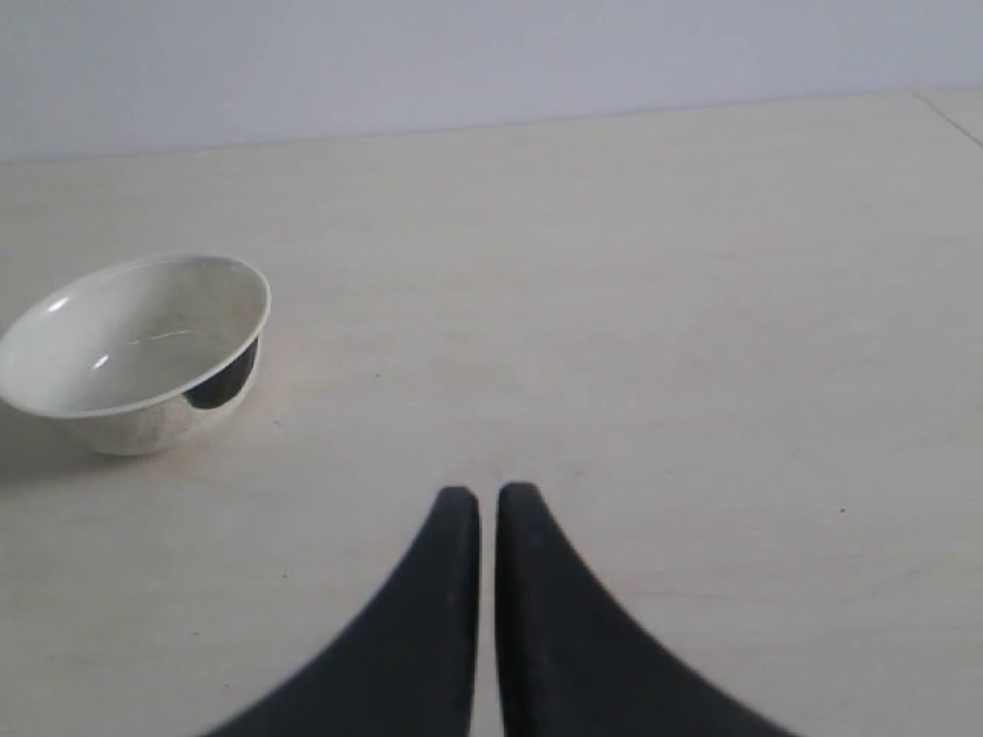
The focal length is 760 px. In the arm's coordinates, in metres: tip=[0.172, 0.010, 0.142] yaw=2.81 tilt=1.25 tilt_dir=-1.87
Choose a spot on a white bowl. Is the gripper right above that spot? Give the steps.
White bowl: at (135, 353)
Where the gripper would land: below the image
Error right in the image ≈ -0.201 m
Error up in the image ≈ 0.243 m
Image right, in the arm's axes = (cos(yaw), sin(yaw)) = (cos(2.81), sin(2.81)) = (-0.946, 0.326)
Image up, in the arm's axes = (-sin(yaw), cos(yaw)) = (-0.326, -0.946)
Move = error right · image right + error up · image up = -0.201 · (-0.946, 0.326) + 0.243 · (-0.326, -0.946) = (0.111, -0.295) m
Target = tip + move = (0.172, 0.010) + (0.111, -0.295) = (0.283, -0.285) m
Distance to move = √(0.111² + (-0.295)²) = 0.315 m
Lined up (within 0.02 m)? 0.315 ≥ 0.02, so no
